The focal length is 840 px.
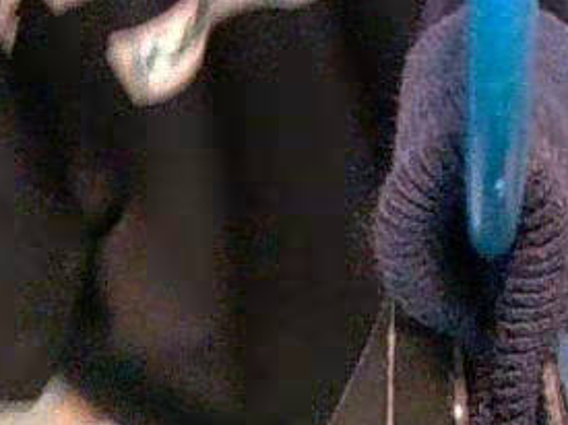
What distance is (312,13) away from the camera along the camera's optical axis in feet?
1.19

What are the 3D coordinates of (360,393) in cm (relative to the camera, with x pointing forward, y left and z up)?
(7.4, -0.7, -1.6)

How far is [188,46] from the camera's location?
361mm

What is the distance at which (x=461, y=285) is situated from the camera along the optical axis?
7.3 centimetres

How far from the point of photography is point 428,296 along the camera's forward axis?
0.241ft

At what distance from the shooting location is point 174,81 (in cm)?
36.7

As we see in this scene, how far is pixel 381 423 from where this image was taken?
7.1cm

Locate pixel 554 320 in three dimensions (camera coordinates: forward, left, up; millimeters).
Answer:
(70, -23, -9)

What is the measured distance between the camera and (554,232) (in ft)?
0.22

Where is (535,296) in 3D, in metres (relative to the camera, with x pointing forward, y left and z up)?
(0.069, -0.022, -0.007)

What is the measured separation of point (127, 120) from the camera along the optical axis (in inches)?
14.64

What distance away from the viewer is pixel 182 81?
36.9cm
